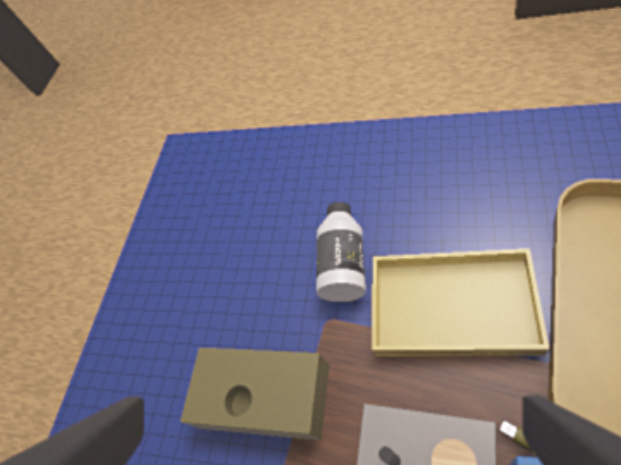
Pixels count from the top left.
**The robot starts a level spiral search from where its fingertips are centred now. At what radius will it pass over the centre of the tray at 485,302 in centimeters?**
17.1 cm

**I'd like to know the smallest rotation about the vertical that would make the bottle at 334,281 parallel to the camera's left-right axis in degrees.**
89 deg

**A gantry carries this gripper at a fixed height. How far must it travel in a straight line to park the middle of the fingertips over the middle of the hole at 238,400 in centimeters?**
18.5 cm

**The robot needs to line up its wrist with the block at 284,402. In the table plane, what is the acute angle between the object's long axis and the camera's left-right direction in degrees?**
8 deg

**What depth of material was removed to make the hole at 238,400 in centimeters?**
2.0 cm

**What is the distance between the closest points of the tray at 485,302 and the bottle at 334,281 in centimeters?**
0.8 cm

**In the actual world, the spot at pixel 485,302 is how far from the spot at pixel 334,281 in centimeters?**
16.2 cm

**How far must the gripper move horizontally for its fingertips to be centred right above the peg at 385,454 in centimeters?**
2.5 cm

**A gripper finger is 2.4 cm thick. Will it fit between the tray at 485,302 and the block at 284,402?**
yes

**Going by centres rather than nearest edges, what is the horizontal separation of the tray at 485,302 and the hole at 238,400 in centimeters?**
23.8 cm

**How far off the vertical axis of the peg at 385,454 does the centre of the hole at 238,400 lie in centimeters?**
16.2 cm

